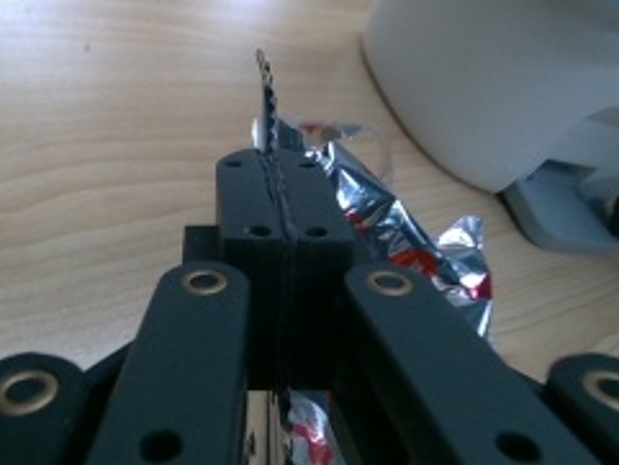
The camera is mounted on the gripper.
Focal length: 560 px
Q1. Checking: how far is pixel (x=127, y=229) from my camera right now?
A1. ~204mm

Q2. Kindly provide the distance between pixel (x=127, y=229) and pixel (x=360, y=34).
A2. ~266mm

Q3. How far into the scene is pixel (x=1, y=291), counting from the camera?
A3. ~167mm

Q4. Does the gap between the lens and pixel (x=1, y=337) exceed 70mm? Yes or no?
A4. Yes

